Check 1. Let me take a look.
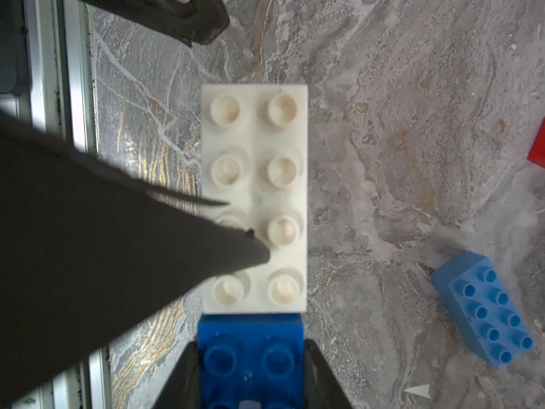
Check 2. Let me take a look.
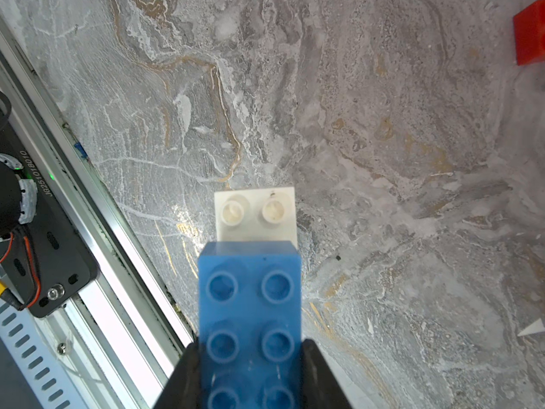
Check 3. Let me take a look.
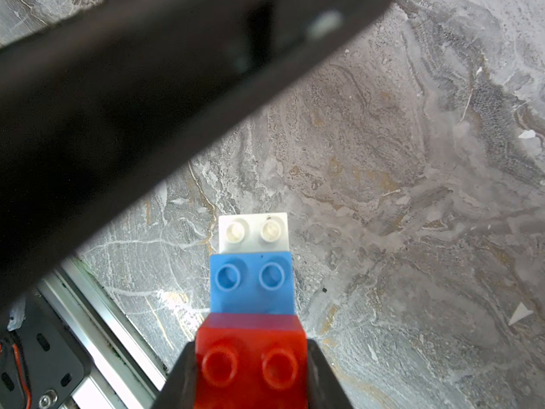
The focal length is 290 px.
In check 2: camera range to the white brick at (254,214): 11 cm
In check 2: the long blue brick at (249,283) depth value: 9 cm
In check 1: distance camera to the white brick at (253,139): 9 cm
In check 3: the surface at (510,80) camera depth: 26 cm
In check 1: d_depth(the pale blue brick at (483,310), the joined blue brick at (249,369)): 12 cm
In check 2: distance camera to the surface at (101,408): 25 cm
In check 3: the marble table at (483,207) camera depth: 25 cm
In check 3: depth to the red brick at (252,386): 8 cm
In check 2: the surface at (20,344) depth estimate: 25 cm
